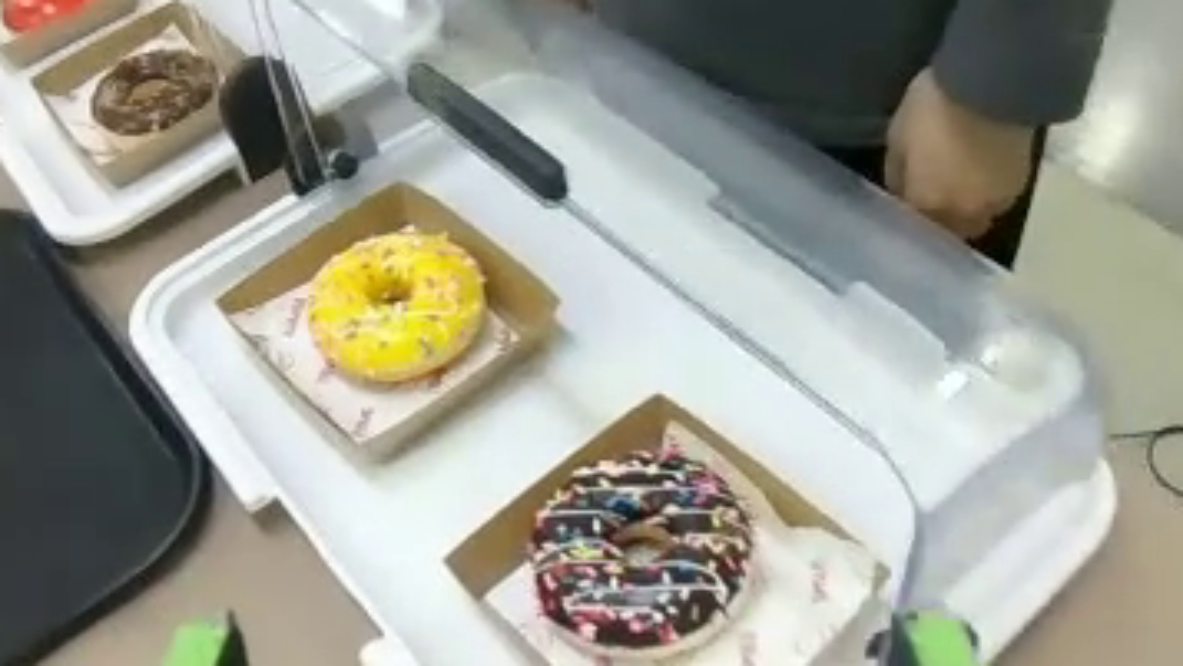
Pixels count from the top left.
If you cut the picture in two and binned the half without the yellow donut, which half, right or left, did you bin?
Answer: Right.
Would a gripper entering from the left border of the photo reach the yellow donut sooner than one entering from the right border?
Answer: Yes.
